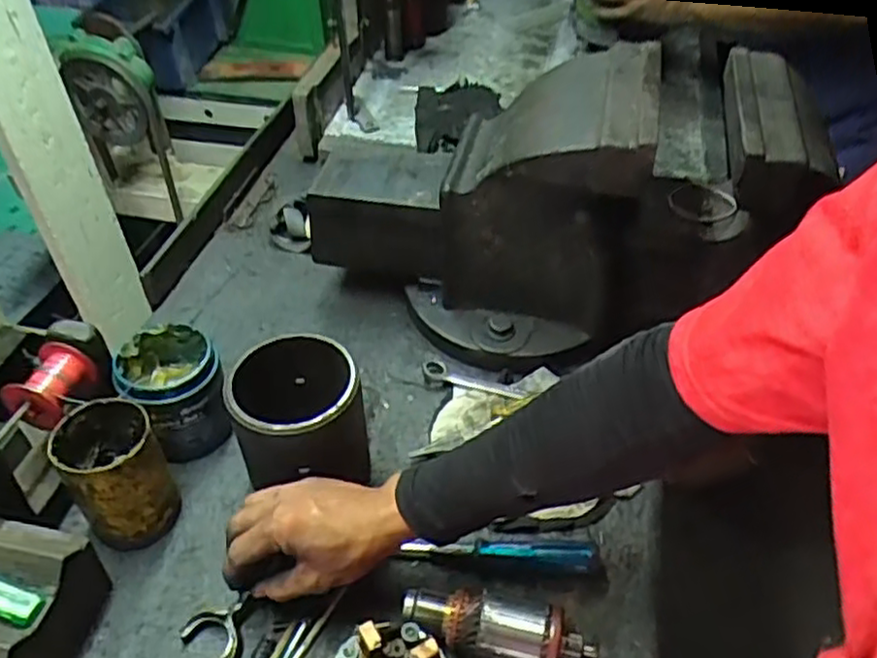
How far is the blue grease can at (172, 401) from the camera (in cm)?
68.1
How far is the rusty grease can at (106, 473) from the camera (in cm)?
61.1
